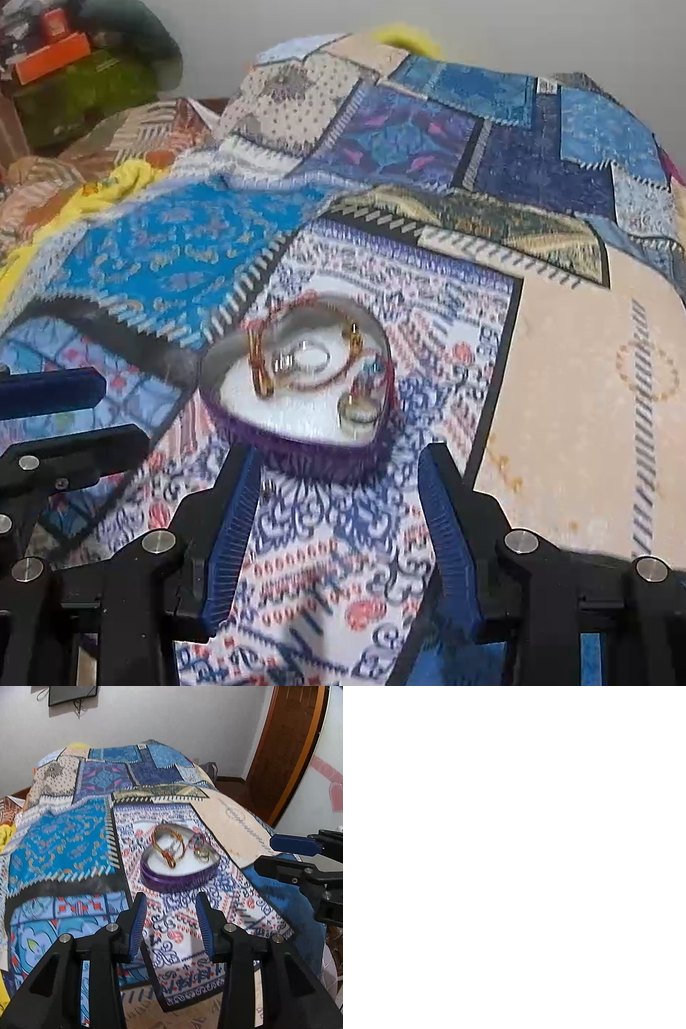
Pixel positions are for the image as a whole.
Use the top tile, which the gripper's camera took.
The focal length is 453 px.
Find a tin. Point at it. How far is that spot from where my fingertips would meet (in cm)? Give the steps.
Where the fingertips would meet: pixel (336, 469), depth: about 12.9 cm
Tin: pixel (300, 446), depth: about 19.4 cm
Ahead = object depth - fingertip depth = 19.4 - 12.9 = 6.5 cm
Right of the fingertips: about -1.5 cm
Down from the fingertips: about 0.8 cm
Straight-line distance = sqrt(ahead^2 + right^2 + down^2) = sqrt(6.5^2 + (-1.5)^2 + 0.8^2) = 6.7 cm
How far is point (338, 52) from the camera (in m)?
0.667
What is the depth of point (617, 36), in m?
0.922
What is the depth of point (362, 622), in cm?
15.9
